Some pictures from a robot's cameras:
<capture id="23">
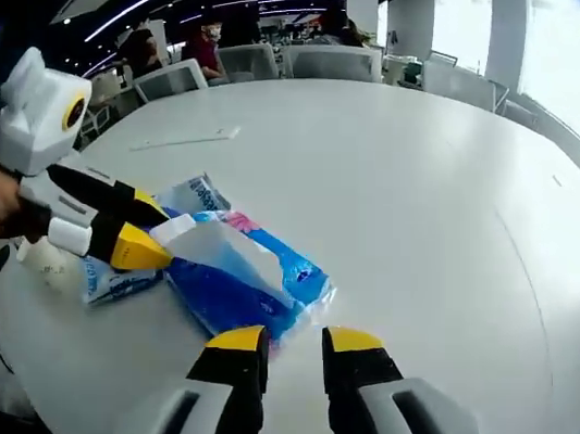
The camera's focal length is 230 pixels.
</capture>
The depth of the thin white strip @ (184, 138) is 48.5 cm.
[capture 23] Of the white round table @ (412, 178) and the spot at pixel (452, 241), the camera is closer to the spot at pixel (452, 241).
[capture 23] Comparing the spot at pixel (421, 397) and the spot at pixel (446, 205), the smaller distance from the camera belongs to the spot at pixel (421, 397).
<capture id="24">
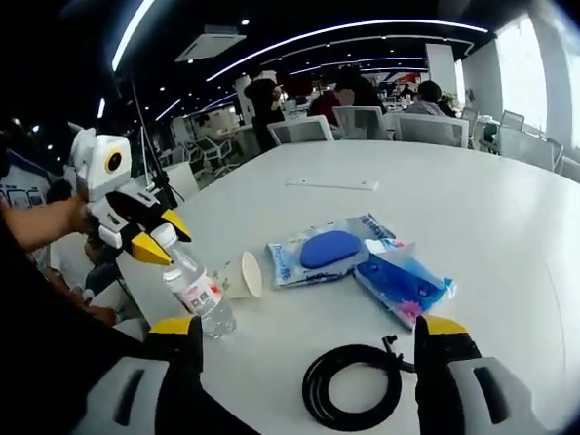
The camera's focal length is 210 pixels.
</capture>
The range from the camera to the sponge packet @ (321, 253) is 37.0 cm.
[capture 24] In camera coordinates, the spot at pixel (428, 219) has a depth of 39.1 cm.
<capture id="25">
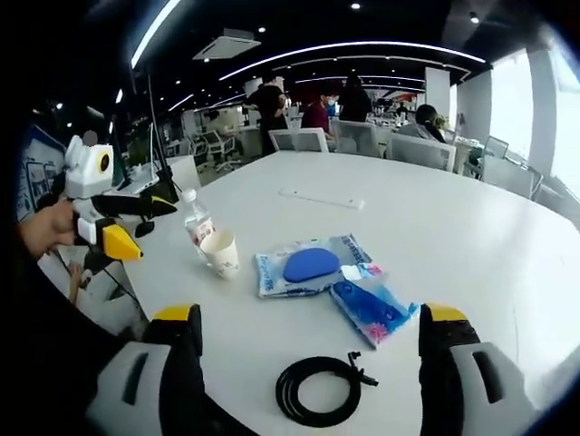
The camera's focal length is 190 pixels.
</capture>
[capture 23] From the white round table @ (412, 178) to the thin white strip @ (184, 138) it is 48.7 cm.
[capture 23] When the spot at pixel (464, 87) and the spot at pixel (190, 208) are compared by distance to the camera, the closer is the spot at pixel (190, 208).
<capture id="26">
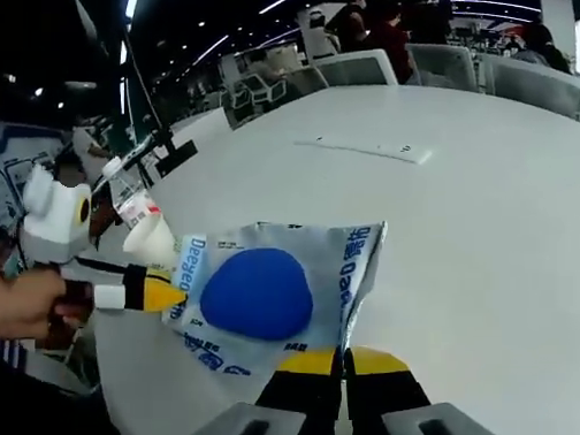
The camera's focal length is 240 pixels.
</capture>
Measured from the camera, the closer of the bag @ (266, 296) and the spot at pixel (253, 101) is the bag @ (266, 296).
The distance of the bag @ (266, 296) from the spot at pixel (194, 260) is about 10.5 cm.
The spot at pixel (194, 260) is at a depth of 26.0 cm.
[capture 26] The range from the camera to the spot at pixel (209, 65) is 433.4 cm.
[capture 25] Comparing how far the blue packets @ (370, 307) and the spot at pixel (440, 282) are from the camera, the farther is the spot at pixel (440, 282).
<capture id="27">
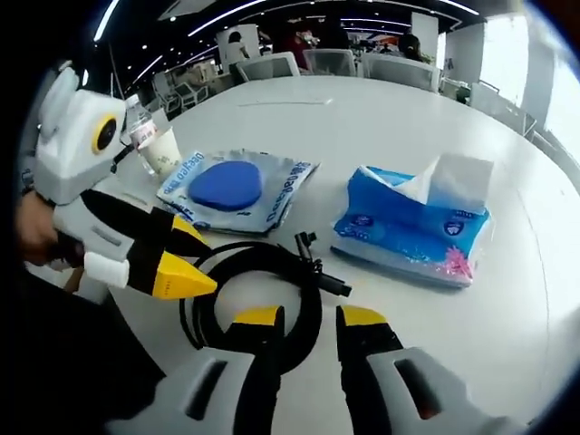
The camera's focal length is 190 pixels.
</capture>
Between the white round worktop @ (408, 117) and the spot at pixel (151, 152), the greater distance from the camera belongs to the white round worktop @ (408, 117).
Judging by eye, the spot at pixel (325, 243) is 18.0 cm from the camera.
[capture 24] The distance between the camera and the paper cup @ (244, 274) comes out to 30.8 cm.
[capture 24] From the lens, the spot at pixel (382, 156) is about 80.9 cm away.
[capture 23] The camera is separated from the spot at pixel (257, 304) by 16.1 cm.
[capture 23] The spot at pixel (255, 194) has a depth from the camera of 30.3 cm.
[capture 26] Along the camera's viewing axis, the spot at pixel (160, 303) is 21.0 cm out.
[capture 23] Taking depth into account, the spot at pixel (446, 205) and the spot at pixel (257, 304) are 28.6 cm apart.
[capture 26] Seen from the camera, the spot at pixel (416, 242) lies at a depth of 22.8 cm.
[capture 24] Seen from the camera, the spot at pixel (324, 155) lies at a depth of 96.1 cm.
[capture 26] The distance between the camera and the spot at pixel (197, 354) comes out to 20.4 cm.
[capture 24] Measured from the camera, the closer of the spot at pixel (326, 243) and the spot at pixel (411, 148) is the spot at pixel (326, 243).
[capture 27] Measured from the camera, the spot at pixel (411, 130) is 34.2 cm away.
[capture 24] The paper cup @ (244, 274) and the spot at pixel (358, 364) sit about 20.9 cm from each other.
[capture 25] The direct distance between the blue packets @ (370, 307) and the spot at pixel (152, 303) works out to 46.0 cm.
